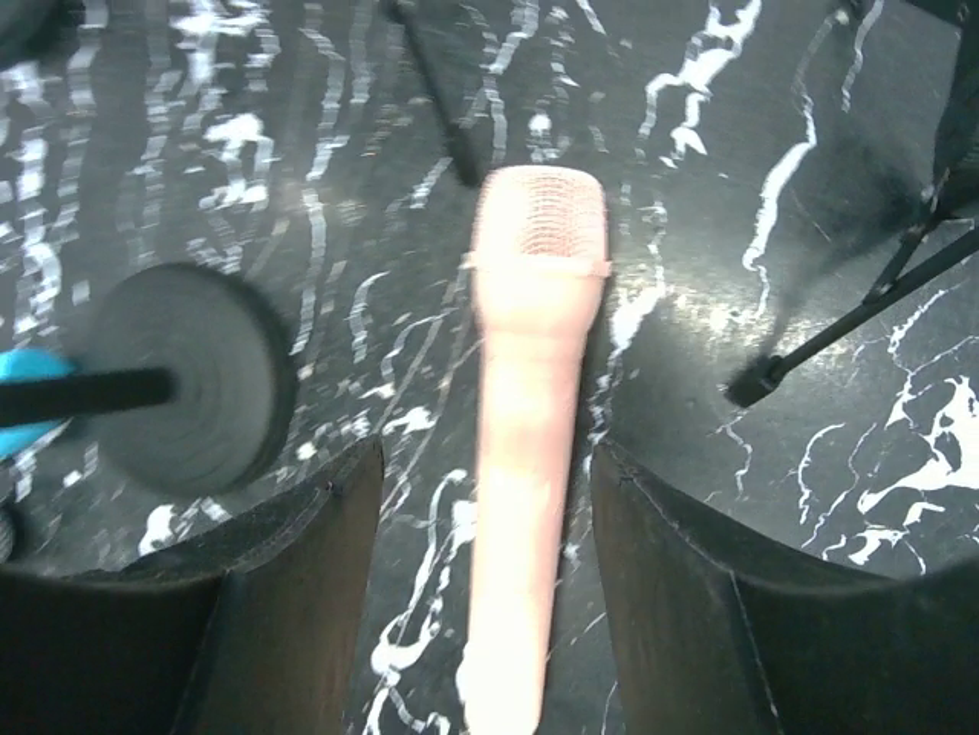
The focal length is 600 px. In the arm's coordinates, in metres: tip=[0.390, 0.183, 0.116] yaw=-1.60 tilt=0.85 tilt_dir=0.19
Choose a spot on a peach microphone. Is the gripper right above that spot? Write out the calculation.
Peach microphone: pixel (539, 264)
Where the gripper would land: (527, 423)
Error right in the picture ~ 0.005 m
Error up in the picture ~ 0.052 m
Picture right, in the arm's axes = (cos(yaw), sin(yaw)) = (cos(-1.60), sin(-1.60)) = (-0.029, -1.000)
Picture up, in the arm's axes = (-sin(yaw), cos(yaw)) = (1.000, -0.029)
Move = error right * picture right + error up * picture up = 0.005 * (-0.029, -1.000) + 0.052 * (1.000, -0.029) = (0.052, -0.007) m
Target = tip + move = (0.390, 0.183) + (0.052, -0.007) = (0.442, 0.176) m
Distance to move = sqrt(0.052**2 + (-0.007)**2) = 0.052 m
Lined up (within 0.02 m)? 0.052 >= 0.02, so no
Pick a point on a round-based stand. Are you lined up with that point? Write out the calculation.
Round-based stand: pixel (185, 320)
Where the gripper would land: (527, 423)
Error right in the picture ~ -0.163 m
Error up in the picture ~ 0.037 m
Picture right, in the arm's axes = (cos(yaw), sin(yaw)) = (cos(-1.60), sin(-1.60)) = (-0.029, -1.000)
Picture up, in the arm's axes = (-sin(yaw), cos(yaw)) = (1.000, -0.029)
Move = error right * picture right + error up * picture up = -0.163 * (-0.029, -1.000) + 0.037 * (1.000, -0.029) = (0.042, 0.162) m
Target = tip + move = (0.390, 0.183) + (0.042, 0.162) = (0.432, 0.345) m
Distance to move = sqrt(0.042**2 + 0.162**2) = 0.167 m
Lined up (within 0.02 m)? 0.167 >= 0.02, so no
